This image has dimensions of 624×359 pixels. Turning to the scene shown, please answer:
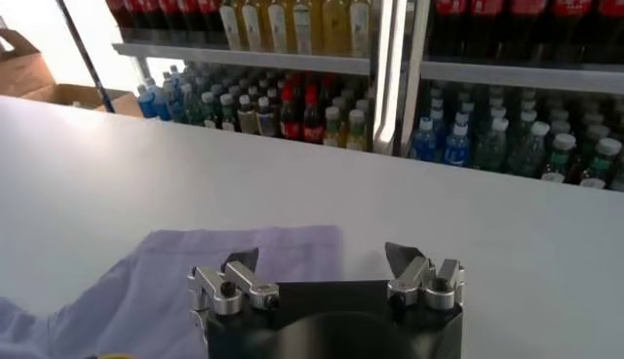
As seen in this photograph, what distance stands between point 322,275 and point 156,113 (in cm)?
112.6

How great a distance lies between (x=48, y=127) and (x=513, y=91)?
0.990 meters

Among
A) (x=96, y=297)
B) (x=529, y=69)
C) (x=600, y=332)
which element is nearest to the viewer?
(x=600, y=332)

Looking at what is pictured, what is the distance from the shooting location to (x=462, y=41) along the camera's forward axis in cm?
69.4

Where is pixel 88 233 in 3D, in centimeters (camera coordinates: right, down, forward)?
(-18.8, 4.1, 26.6)

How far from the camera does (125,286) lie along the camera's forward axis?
0.221 meters

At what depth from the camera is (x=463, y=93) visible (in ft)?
2.920

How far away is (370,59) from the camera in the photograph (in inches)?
27.13

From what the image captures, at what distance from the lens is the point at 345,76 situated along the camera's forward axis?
101.4 cm

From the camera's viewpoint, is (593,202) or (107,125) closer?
(593,202)

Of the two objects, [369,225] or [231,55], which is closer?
[369,225]

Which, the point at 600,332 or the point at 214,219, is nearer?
the point at 600,332

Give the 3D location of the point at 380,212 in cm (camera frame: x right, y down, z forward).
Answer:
(5.3, 2.3, 26.3)

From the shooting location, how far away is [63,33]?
6.829 feet

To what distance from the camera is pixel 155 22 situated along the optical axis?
3.170 ft

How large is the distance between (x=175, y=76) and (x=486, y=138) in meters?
1.084

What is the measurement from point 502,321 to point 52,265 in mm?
312

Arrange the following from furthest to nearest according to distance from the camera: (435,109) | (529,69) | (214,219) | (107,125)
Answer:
(435,109)
(529,69)
(107,125)
(214,219)

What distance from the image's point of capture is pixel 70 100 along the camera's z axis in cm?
229.7

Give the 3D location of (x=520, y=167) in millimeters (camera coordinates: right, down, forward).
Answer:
(488, -39, 766)

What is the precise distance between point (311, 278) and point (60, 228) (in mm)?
222

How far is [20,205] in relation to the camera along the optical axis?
30.0cm

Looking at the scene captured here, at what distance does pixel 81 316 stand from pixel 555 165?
0.879 meters
